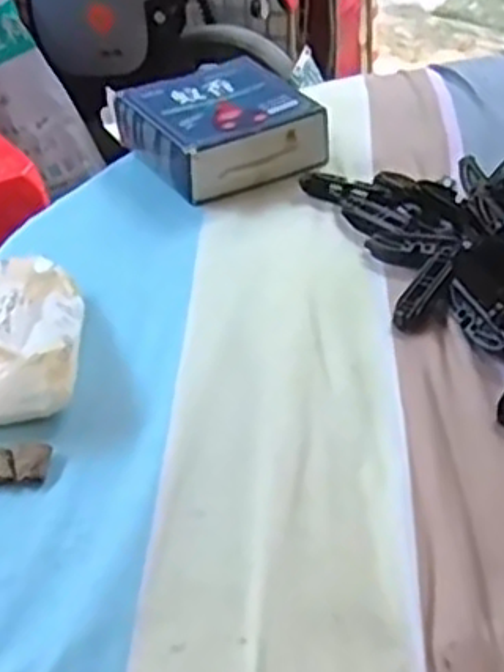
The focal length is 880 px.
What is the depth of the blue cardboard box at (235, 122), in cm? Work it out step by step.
Endpoints: (137, 155), (317, 102)
True size ≈ 16.5 cm
Size in pixels = √((317 − 137)² + (155 − 102)²) = 188 px
Distance from the camera = focal length × true size / size in pixels = 880 × 16.5 / 188 = 77.2 cm
